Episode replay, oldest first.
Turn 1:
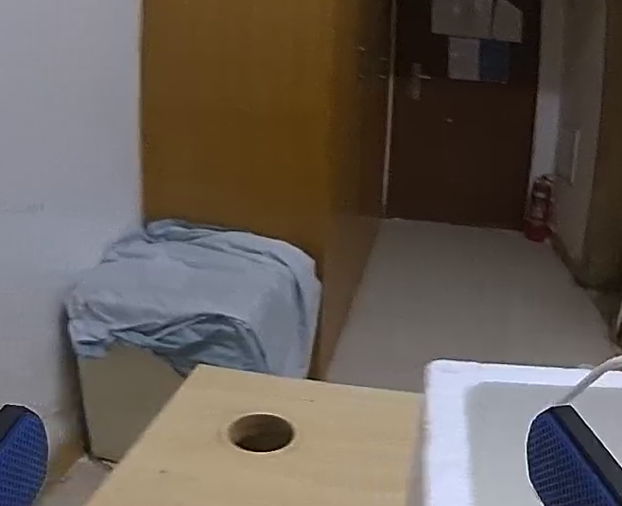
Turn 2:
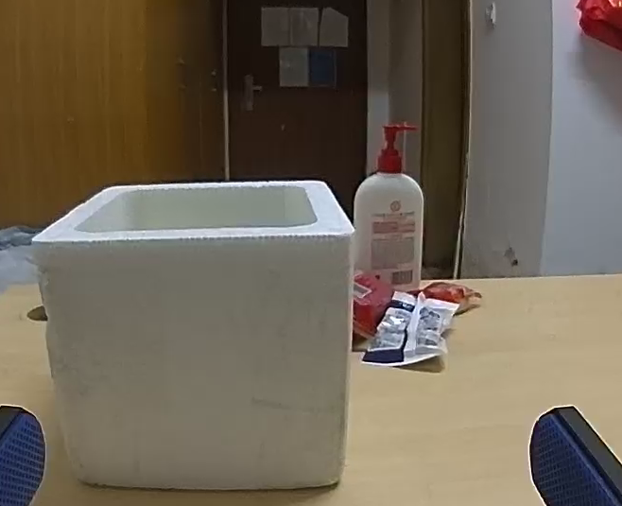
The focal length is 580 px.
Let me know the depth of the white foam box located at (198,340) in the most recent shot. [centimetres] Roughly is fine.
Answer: 31 cm.
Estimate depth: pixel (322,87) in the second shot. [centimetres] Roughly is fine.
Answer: 424 cm.
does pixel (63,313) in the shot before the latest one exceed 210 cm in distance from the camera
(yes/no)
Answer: No.
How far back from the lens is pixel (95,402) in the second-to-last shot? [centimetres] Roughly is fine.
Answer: 142 cm.
